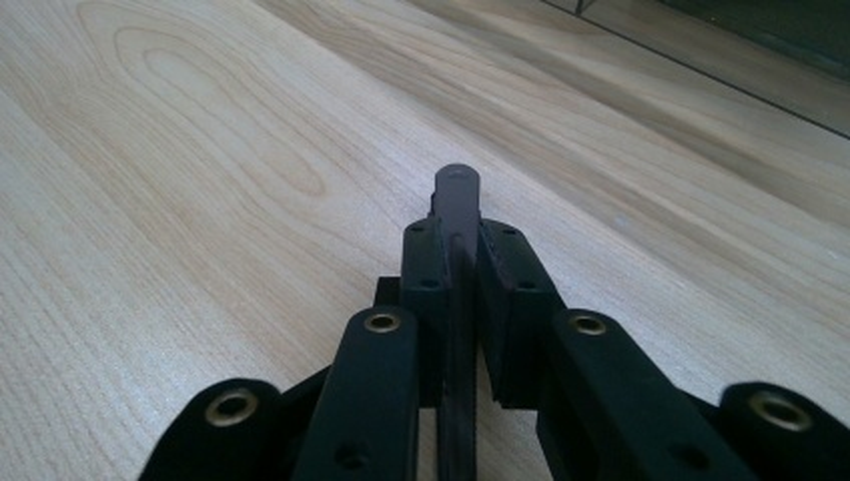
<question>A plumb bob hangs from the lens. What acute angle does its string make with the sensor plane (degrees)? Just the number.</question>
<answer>60</answer>
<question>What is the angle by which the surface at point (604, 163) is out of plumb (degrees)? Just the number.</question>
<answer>90</answer>
